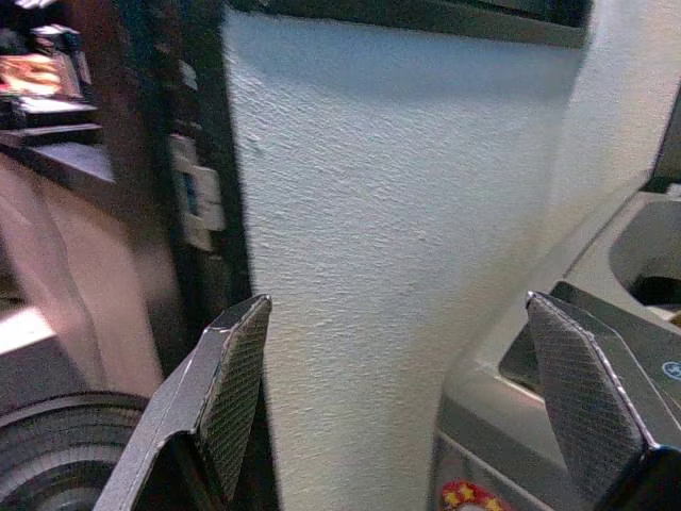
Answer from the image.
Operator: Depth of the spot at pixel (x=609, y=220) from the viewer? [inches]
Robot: 16.2 inches
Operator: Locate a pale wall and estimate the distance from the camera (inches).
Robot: (x=393, y=192), 16.7 inches
